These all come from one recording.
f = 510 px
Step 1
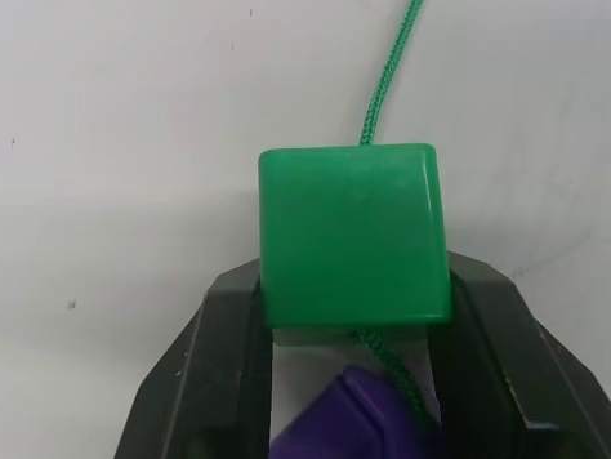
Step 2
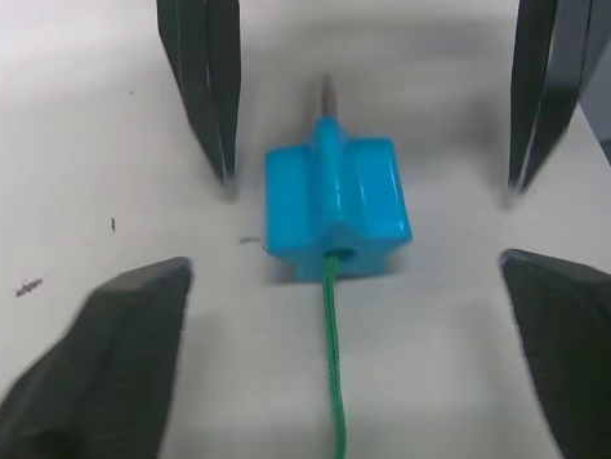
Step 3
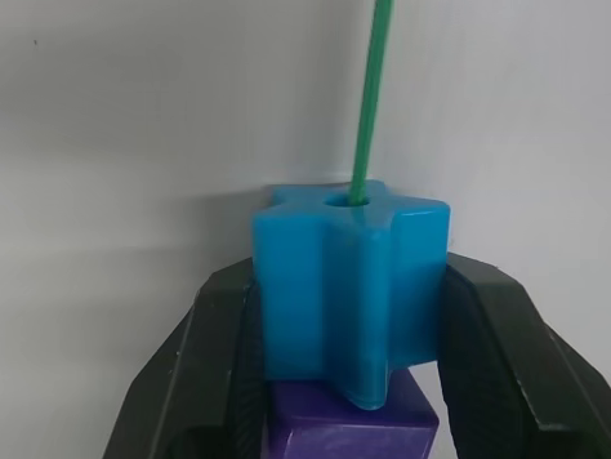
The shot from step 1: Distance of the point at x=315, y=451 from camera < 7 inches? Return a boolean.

True

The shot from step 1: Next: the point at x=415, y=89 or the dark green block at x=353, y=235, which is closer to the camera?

The dark green block at x=353, y=235.

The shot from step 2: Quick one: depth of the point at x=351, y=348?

4.7 inches.

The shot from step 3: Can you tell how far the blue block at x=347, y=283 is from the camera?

3.1 inches.

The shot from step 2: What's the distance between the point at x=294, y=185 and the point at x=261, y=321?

1.4 inches.

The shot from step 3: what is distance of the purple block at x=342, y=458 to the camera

3.3 inches.

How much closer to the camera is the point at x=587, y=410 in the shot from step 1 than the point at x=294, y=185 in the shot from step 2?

2.2 inches.

